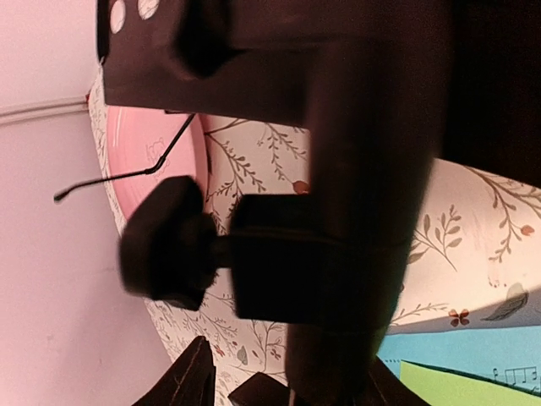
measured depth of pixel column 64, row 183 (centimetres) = 47.8
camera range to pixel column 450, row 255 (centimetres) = 12.0
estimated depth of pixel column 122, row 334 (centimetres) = 49.2
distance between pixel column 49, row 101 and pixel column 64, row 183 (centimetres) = 17.7
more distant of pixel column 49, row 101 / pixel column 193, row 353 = pixel column 49, row 101
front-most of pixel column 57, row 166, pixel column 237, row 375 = pixel column 237, row 375
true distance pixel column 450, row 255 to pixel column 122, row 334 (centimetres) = 59.2
